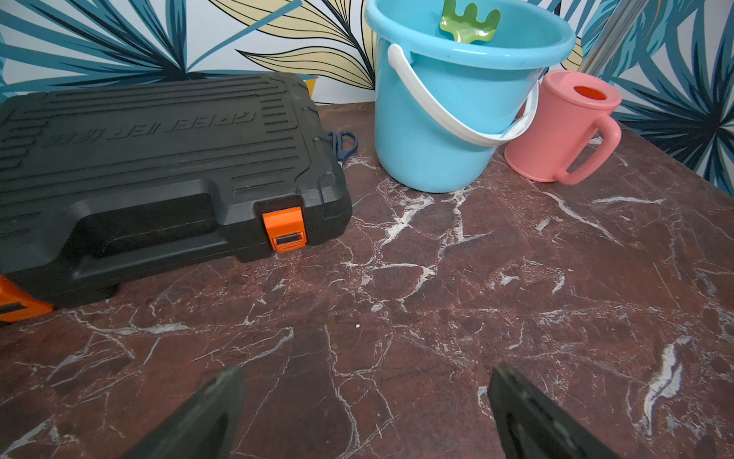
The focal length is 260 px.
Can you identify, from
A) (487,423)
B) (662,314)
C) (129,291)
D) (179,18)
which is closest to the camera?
(487,423)

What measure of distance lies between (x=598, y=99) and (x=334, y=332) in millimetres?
437

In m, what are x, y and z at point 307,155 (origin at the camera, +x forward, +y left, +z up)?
(0.281, 0.064, 0.075)

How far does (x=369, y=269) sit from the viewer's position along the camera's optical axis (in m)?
0.293

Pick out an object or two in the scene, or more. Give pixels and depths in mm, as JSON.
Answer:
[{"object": "green rake", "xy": [470, 23], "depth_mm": 343}]

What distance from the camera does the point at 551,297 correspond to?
0.945 feet

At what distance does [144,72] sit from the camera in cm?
42.0

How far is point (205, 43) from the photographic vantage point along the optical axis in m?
0.415

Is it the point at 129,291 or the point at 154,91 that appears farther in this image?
the point at 154,91

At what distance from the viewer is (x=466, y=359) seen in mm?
243

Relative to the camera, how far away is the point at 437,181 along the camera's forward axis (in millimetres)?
340

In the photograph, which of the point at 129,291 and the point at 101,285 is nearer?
the point at 101,285

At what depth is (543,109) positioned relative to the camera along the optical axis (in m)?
0.352

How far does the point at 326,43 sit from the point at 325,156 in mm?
296

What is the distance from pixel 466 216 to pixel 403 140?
0.132 metres

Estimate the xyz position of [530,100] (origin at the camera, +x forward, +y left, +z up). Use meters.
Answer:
(0.324, -0.207, 0.151)

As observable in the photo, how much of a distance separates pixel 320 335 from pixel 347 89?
0.459m

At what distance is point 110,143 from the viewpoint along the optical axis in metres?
0.273
